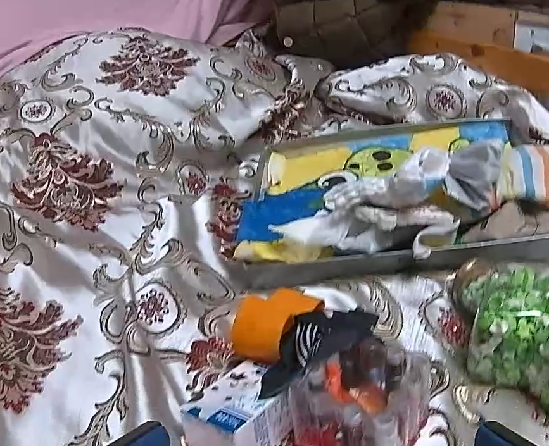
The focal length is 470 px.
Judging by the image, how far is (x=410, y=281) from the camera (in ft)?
1.487

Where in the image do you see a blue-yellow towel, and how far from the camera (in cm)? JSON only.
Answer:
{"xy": [311, 174], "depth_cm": 65.4}

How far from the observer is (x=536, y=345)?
1.045 ft

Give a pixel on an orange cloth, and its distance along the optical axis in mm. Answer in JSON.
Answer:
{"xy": [266, 319], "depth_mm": 348}

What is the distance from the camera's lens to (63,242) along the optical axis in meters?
0.497

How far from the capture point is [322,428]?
0.287 meters

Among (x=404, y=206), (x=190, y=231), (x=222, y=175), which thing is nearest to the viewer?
(x=404, y=206)

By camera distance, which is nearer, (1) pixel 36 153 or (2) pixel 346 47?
(1) pixel 36 153

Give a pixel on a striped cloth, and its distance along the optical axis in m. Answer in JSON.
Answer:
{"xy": [539, 174], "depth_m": 0.460}

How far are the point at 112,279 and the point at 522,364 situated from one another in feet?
1.291

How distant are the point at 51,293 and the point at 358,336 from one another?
1.055ft

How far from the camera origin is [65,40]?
0.848 metres

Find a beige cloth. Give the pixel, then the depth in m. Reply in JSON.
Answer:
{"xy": [513, 224], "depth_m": 0.440}

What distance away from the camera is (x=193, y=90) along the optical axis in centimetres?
75.6

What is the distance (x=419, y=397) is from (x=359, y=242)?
0.200 meters

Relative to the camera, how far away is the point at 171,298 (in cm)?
46.1

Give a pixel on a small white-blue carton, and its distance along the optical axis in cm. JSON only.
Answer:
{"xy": [235, 427], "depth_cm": 28.2}

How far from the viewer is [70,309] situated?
0.439 m

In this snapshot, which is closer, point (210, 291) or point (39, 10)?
point (210, 291)

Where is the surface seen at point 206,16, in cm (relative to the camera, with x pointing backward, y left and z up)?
(-112.8, 18.1, 53.3)

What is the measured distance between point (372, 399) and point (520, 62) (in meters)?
0.661

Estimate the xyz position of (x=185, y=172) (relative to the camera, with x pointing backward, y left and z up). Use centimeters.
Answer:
(-72.0, 13.6, 8.0)

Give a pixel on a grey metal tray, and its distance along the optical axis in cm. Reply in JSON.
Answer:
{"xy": [399, 260], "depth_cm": 46.1}
